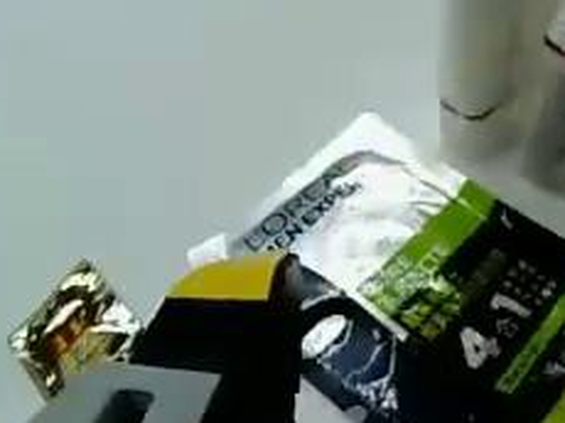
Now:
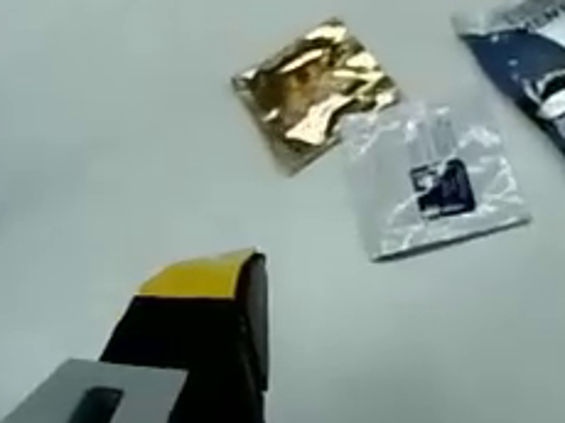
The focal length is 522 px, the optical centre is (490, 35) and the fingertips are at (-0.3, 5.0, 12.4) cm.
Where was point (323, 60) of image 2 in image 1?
[81, 313]
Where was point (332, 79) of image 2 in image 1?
[94, 337]
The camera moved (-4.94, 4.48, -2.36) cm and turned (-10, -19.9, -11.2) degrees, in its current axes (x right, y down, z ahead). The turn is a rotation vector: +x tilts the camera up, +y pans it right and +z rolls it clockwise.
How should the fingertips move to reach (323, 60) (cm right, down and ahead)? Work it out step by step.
Same point in image 1: (81, 313)
Lens distortion: too large to triangulate
Depth ~ 23.8 cm
Right of the camera ~ -7.9 cm
Down from the camera ~ 1.2 cm
From the fingertips = (right, down, depth) - fingertips = (-7.9, 1.2, 23.8) - (-0.3, 5.0, 12.4) = (-7.6, -3.8, 11.4) cm
Would the fingertips close on that exact spot? no
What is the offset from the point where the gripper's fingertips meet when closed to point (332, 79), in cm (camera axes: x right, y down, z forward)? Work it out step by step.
Same point in image 1: (94, 337)
Lens distortion: too large to triangulate
Depth ~ 23.0 cm
Right of the camera ~ -7.2 cm
Down from the camera ~ 2.0 cm
From the fingertips = (right, down, depth) - fingertips = (-7.2, 2.0, 23.0) - (-0.3, 5.0, 12.4) = (-6.9, -3.0, 10.6) cm
Would the fingertips close on that exact spot? no
